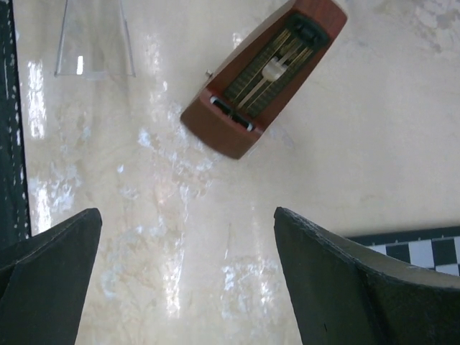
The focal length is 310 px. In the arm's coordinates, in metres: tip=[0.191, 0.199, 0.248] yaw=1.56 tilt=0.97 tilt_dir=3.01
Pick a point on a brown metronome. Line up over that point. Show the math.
Brown metronome: pixel (249, 89)
Where the gripper would land: (151, 227)
Offset right in the picture ≈ 0.083 m
Offset up in the picture ≈ 0.129 m
Picture right, in the arm's axes = (cos(yaw), sin(yaw)) = (cos(1.56), sin(1.56)) = (0.011, 1.000)
Picture up, in the arm's axes = (-sin(yaw), cos(yaw)) = (-1.000, 0.011)
Move = offset right × picture right + offset up × picture up = 0.083 × (0.011, 1.000) + 0.129 × (-1.000, 0.011) = (-0.128, 0.084) m
Target = tip + move = (0.191, 0.199) + (-0.128, 0.084) = (0.063, 0.283) m
Distance to move = √((-0.128)² + 0.084²) = 0.153 m
Lined up to begin with (within 0.02 m)? 0.153 ≥ 0.02, so no
